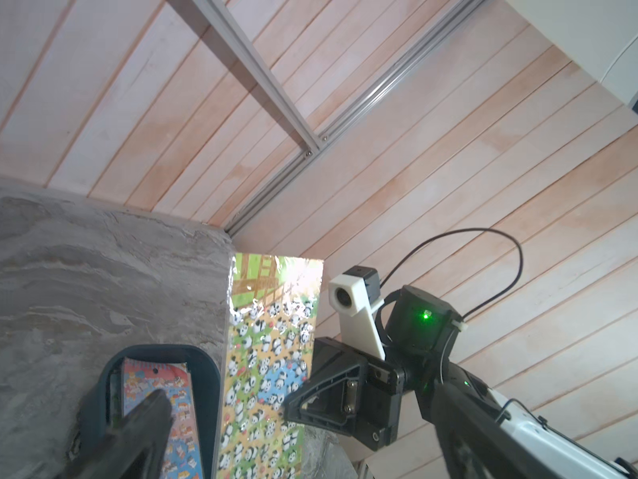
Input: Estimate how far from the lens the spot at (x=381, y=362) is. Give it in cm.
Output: The depth is 25.6 cm.
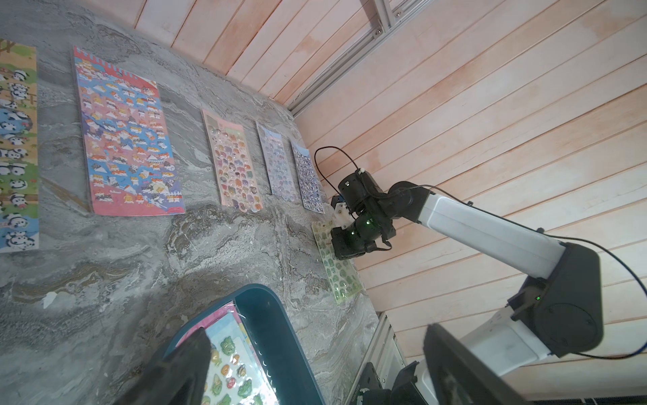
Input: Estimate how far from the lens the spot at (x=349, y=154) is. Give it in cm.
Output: The depth is 75.0 cm.
